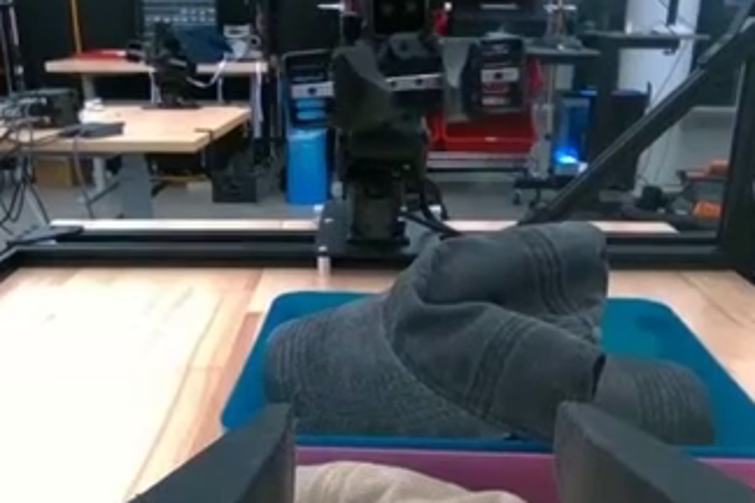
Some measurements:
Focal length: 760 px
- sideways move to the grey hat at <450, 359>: Right: 3cm.
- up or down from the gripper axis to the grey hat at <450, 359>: Down.
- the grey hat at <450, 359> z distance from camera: 37cm.
